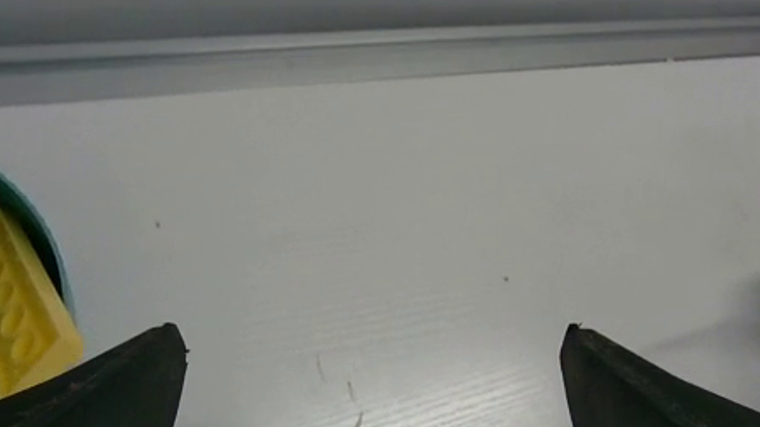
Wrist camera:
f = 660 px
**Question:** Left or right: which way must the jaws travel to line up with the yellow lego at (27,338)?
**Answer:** left

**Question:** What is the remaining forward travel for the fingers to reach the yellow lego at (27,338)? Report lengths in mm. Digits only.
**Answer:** 47

